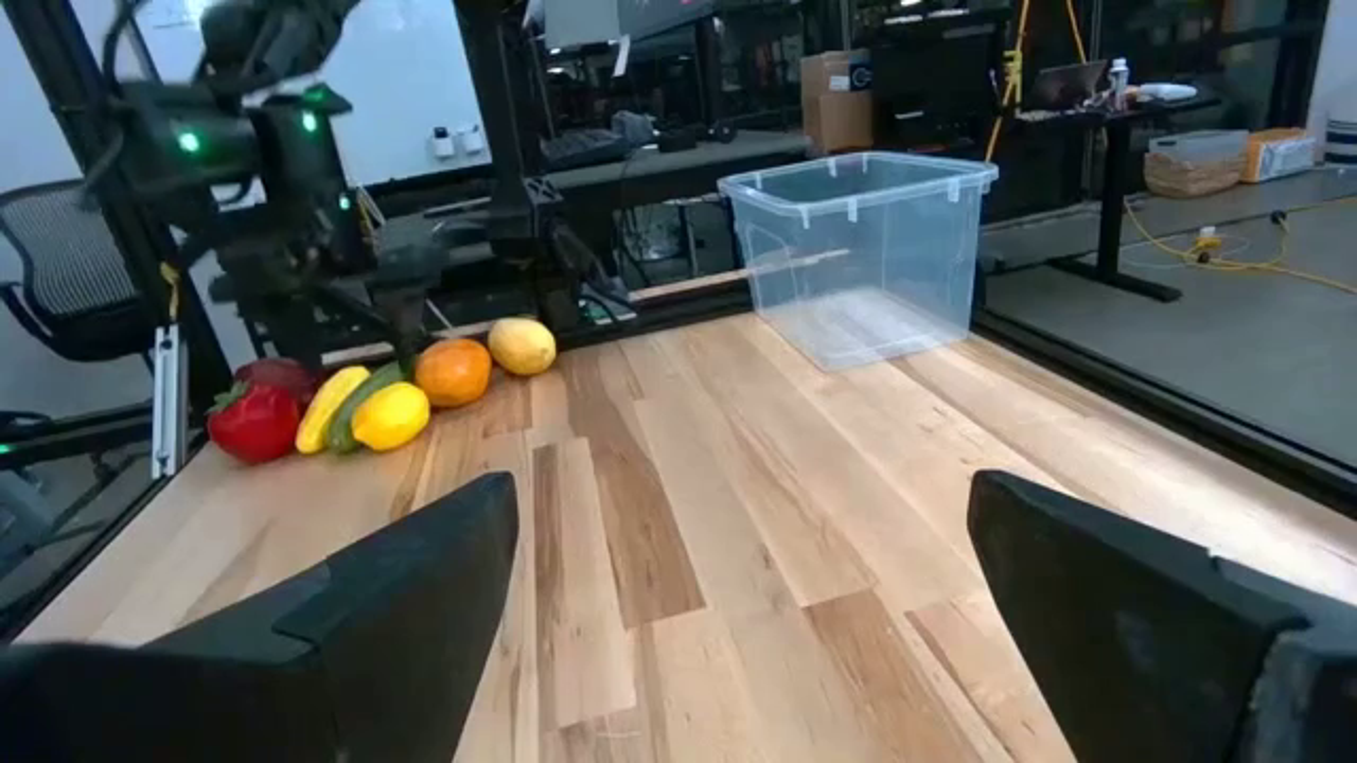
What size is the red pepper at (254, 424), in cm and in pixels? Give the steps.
Actual span ≈ 6.8 cm
Opposite edges: (254, 384), (254, 463)
Span in the image = 463 - 384 = 79 px
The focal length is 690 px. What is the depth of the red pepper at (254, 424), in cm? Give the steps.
Depth = focal length · actual span / span in the image = 690 · 6.8 / 79 = 59.4 cm
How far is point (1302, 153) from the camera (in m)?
3.691
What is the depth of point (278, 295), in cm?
52.6
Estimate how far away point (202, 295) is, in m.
0.687
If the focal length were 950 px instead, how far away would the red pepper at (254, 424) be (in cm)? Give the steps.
Depth = focal length · actual span / span in the image = 950 · 6.8 / 79 = 81.8 cm
